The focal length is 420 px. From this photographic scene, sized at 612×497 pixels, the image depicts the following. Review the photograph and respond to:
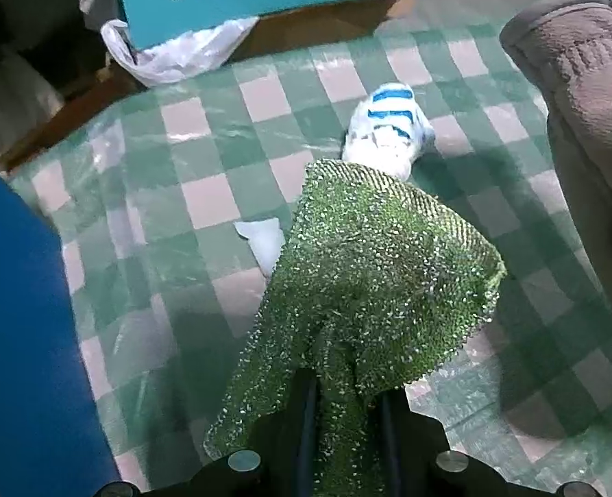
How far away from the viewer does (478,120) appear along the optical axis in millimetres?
302

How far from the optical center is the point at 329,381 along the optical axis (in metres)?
0.11

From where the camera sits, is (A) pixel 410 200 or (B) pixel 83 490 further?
(B) pixel 83 490

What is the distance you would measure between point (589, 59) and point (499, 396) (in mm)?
184

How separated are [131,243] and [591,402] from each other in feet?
0.97

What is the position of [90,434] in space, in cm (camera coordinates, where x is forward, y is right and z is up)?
(18.1, -11.3, -9.3)

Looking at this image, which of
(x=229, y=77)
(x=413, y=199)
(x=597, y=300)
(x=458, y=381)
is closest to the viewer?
(x=413, y=199)

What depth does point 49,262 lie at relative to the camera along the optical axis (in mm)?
220

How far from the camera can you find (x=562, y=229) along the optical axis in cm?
26.8

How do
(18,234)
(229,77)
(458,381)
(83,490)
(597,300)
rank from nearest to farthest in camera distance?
(83,490)
(18,234)
(458,381)
(597,300)
(229,77)

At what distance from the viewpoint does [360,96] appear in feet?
0.98

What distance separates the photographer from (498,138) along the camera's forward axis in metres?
0.30

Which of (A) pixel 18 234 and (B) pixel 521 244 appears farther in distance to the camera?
(B) pixel 521 244

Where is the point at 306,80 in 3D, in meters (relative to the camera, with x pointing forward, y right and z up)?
(0.297, -0.002, 0.126)

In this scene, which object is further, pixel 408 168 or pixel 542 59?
pixel 408 168

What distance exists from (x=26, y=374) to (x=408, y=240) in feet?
0.53

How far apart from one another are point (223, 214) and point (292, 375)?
15.1 centimetres

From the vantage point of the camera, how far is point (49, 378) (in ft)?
0.54

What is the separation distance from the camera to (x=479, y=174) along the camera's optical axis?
284mm

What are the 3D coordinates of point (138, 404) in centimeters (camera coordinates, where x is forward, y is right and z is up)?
(20.0, -9.1, -8.1)

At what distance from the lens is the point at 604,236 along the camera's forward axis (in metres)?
0.14

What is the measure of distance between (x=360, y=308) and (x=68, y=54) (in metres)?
0.80

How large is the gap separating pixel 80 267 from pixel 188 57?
0.27 meters
